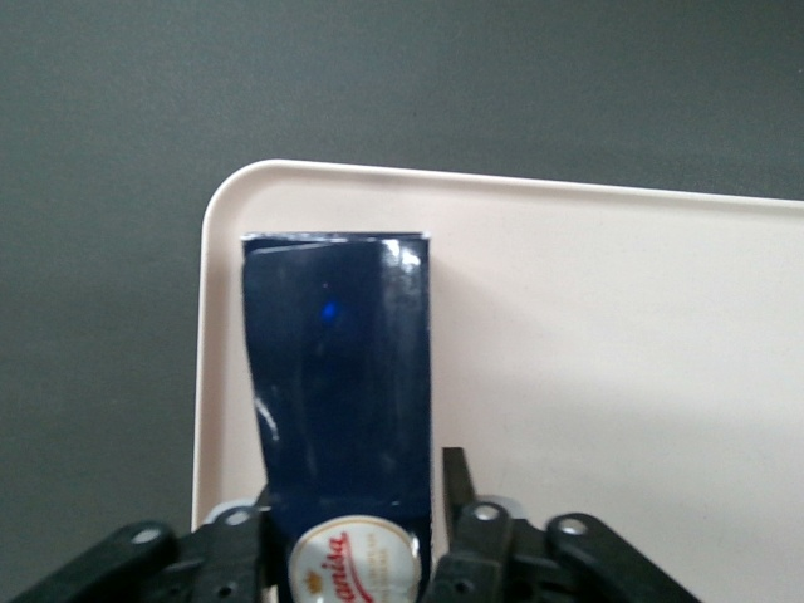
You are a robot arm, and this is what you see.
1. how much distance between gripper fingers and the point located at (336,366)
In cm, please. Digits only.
6.8
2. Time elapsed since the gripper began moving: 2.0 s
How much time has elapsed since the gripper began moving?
The elapsed time since the gripper began moving is 2.0 s.
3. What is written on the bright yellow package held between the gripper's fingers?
The package is dark blue, not yellow.
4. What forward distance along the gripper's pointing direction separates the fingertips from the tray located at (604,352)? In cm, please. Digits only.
7.1
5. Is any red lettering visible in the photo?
Yes, there is red lettering.
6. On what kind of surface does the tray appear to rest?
The tray appears to rest on a plain, dark grey surface.
